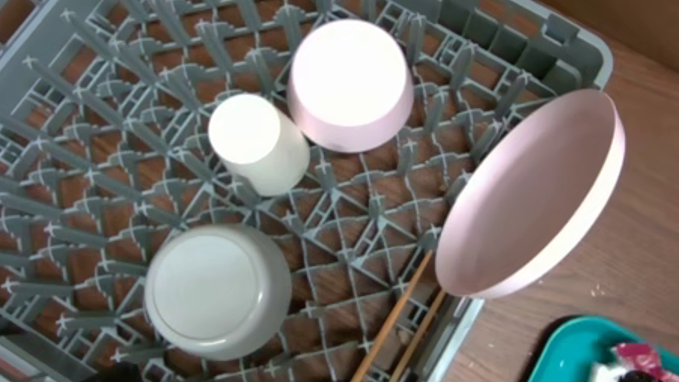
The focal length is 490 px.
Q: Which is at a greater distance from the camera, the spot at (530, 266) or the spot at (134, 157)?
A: The spot at (134, 157)
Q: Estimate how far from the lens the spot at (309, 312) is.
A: Around 0.453 m
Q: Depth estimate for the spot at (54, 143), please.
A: Around 0.477 m
